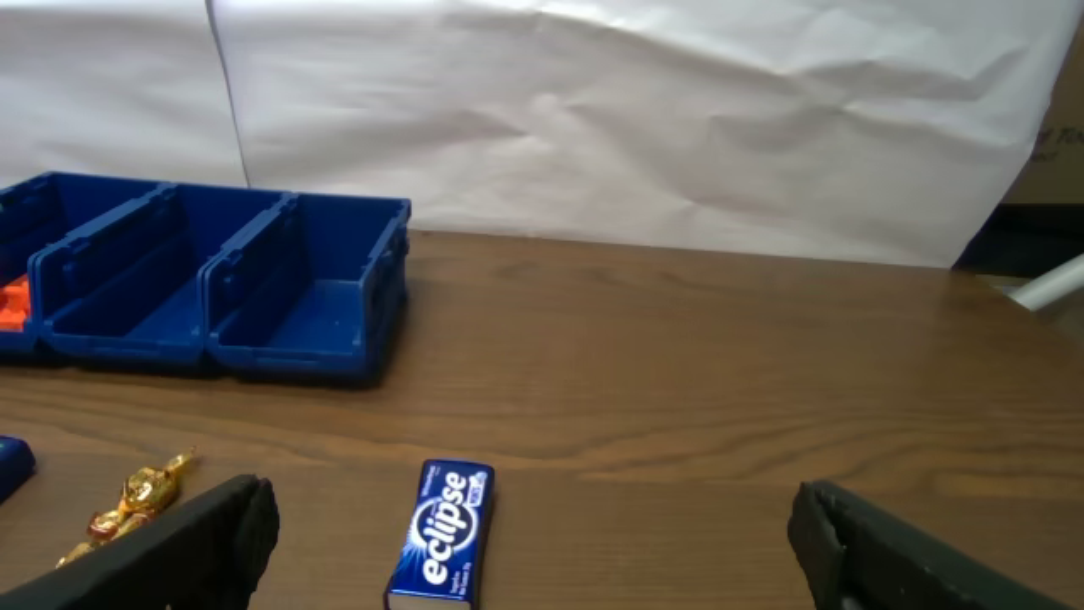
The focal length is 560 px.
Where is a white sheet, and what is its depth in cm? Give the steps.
Pixel: (644, 117)
Edge pixels: (239, 133), (1037, 133)
Span in pixels = 1037 - 239 = 798 px
Real span ≈ 81.1 cm
Depth = focal length · real span / span in pixels = 560 · 81.1 / 798 = 56.9 cm
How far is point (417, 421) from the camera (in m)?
0.350
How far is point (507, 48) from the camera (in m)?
0.523
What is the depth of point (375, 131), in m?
0.564
